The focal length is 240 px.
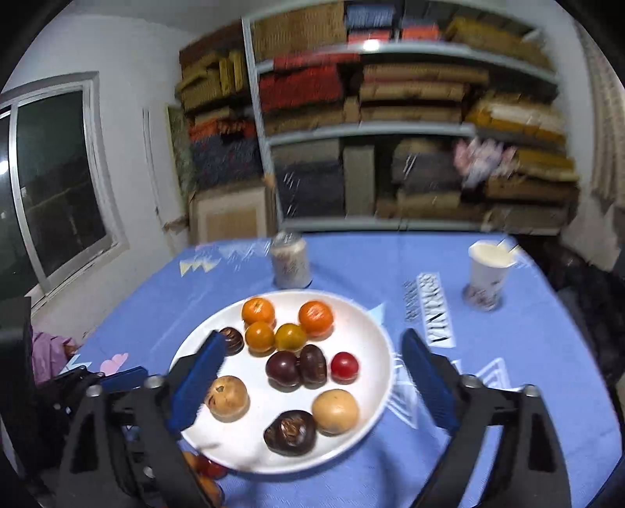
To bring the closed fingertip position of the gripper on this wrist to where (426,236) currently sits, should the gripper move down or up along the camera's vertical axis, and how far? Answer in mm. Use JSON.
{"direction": "up", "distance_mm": 109}

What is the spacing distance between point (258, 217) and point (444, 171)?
107.6cm

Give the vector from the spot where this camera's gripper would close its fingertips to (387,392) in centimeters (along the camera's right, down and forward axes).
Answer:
(6.5, 7.6, 6.0)

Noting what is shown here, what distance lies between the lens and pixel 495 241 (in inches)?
17.65

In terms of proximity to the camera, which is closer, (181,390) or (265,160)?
(181,390)

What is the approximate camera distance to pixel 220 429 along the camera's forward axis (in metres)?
0.191

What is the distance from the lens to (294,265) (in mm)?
396

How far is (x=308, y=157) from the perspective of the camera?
1254 mm

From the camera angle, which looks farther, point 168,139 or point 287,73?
point 168,139

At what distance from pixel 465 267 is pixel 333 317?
28.9 cm

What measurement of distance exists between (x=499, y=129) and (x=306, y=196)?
3.875ft

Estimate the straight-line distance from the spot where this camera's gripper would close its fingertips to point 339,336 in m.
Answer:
0.180

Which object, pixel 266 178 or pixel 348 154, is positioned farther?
pixel 266 178

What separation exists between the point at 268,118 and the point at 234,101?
497mm

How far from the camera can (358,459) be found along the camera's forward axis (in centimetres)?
16.2

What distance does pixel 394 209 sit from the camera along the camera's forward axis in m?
1.239

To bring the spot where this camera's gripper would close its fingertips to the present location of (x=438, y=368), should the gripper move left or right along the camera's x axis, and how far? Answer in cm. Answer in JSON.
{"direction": "right", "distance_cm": 4.7}

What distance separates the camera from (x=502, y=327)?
25.5cm

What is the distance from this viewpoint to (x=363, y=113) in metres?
1.032

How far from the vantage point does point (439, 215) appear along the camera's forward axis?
116.3cm

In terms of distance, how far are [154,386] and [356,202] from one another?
1353mm

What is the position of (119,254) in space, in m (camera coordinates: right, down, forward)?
(-1.136, -0.076, 1.063)

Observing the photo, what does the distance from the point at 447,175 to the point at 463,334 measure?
1105mm

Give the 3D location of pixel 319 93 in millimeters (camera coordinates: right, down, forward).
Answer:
(25, -847, 957)

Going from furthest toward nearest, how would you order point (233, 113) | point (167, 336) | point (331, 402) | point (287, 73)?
point (233, 113) > point (287, 73) > point (167, 336) > point (331, 402)

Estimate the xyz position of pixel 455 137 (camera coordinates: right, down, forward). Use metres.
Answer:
(0.767, -0.701, 1.000)

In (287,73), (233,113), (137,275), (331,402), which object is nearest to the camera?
(331,402)
